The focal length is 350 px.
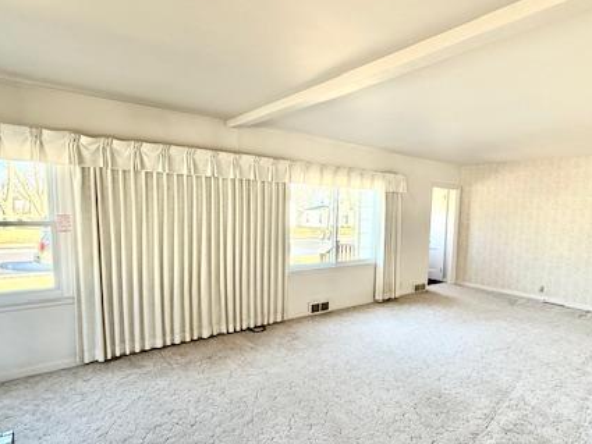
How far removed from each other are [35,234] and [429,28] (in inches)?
131

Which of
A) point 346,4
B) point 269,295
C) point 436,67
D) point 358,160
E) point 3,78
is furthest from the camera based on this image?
point 358,160

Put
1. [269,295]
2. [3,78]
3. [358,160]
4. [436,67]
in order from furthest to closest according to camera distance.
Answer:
1. [358,160]
2. [269,295]
3. [3,78]
4. [436,67]

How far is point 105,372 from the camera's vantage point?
306 cm

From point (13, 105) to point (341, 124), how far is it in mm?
2853

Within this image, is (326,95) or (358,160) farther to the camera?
(358,160)

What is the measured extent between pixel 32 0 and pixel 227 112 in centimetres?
190

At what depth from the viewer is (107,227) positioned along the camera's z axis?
3.31 meters

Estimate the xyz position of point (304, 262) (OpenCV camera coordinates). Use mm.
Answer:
(146, 551, 4630)

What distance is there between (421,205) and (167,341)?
435 cm

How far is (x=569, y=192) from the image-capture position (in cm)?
501

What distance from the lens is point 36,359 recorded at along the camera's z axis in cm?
309

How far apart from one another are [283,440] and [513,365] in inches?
90.4

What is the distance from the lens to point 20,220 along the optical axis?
309 centimetres

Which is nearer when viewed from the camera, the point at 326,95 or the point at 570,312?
the point at 326,95

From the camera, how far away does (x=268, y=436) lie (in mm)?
2133

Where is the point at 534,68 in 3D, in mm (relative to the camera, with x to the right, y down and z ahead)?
(1574, -997, 2232)

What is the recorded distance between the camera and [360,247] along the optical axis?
5.23 m

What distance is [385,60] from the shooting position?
218cm

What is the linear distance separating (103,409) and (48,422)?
31 cm

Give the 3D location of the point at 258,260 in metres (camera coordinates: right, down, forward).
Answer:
(-0.40, 0.47, 4.09)

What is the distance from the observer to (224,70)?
8.37ft

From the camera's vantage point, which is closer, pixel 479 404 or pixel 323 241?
pixel 479 404
